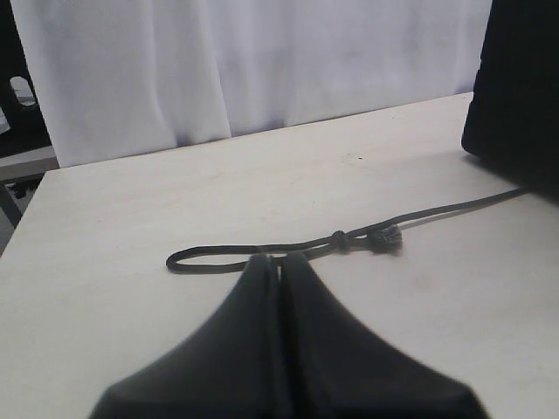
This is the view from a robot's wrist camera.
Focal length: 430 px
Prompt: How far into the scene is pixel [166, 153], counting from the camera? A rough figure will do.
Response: The camera is 64 cm from pixel [166, 153].

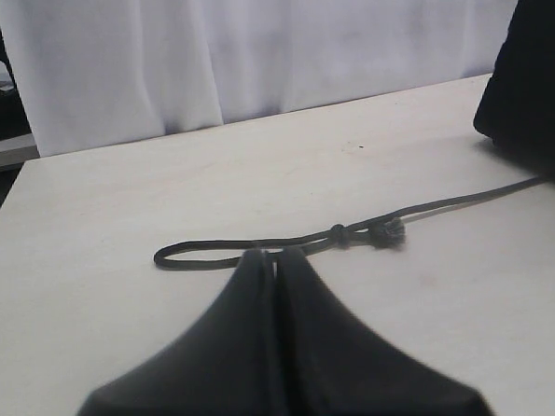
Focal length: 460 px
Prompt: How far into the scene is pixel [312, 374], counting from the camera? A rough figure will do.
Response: The camera is 6 cm from pixel [312, 374].

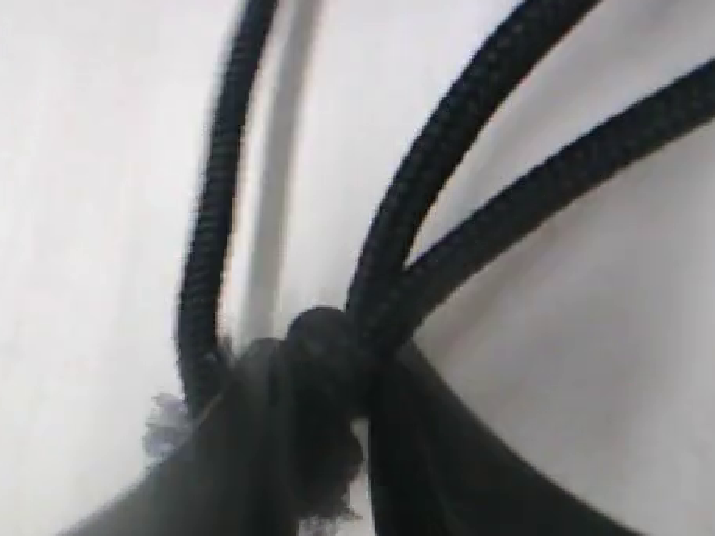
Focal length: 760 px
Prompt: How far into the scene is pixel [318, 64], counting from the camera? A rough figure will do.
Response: The camera is 17 cm from pixel [318, 64].

